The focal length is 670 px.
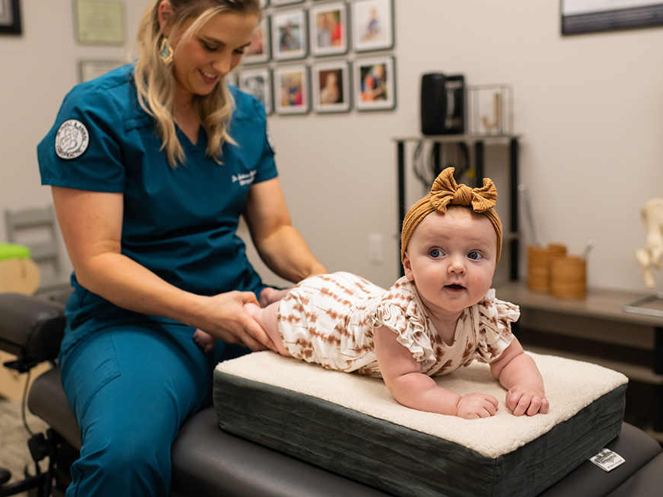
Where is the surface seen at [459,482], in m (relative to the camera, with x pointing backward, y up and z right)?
(-0.85, -0.30, 0.16)

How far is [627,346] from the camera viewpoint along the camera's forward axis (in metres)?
2.33

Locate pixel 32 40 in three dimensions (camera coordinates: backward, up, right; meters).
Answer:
(-3.42, 1.05, -1.51)

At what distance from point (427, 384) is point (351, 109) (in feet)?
7.72

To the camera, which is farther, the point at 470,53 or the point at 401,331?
the point at 470,53

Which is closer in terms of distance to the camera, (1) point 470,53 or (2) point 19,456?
(2) point 19,456

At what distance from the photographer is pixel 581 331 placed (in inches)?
97.2

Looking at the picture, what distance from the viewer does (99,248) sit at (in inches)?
51.1

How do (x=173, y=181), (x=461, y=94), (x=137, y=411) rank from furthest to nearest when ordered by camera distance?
(x=461, y=94) > (x=173, y=181) > (x=137, y=411)

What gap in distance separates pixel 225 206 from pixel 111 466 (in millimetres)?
616

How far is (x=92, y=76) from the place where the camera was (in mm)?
3708

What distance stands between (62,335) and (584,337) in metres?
1.80

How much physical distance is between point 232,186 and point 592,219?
1477 millimetres

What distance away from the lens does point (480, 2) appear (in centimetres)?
260

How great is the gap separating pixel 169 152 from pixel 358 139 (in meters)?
1.86

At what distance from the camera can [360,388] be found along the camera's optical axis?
3.43 ft

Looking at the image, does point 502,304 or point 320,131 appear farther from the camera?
point 320,131

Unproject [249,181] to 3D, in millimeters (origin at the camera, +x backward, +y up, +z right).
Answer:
(-1556, 155, -189)

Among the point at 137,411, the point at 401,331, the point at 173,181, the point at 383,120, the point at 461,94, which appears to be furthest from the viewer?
the point at 383,120

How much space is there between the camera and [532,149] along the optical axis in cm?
253

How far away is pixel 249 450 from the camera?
110 cm

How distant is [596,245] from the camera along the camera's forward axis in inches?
94.8

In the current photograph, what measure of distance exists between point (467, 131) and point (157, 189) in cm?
165
